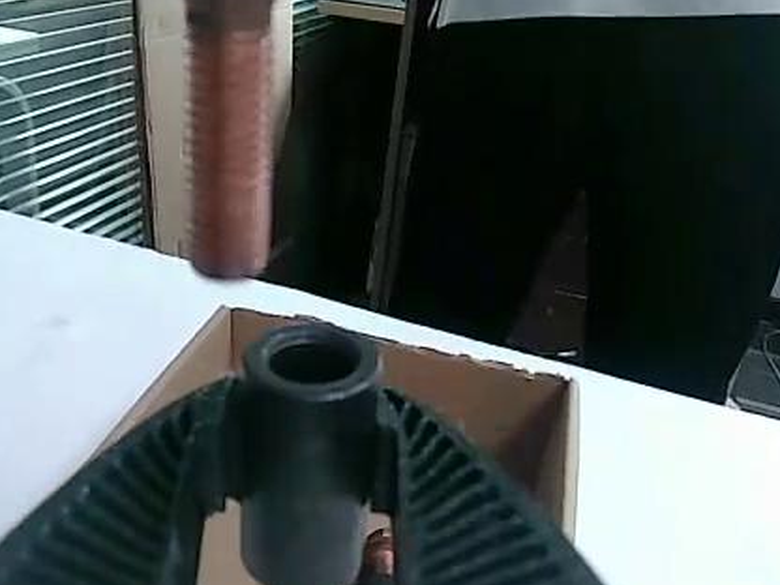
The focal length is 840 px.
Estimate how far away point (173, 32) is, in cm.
113.1
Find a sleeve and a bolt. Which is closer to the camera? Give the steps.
Sleeve: pixel (310, 488), depth ≈ 12.4 cm
Bolt: pixel (225, 57), depth ≈ 9.4 cm
Compare the depths: 9.4 < 12.4
Closer to the camera: bolt
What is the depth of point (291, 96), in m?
1.511
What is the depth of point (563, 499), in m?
0.291
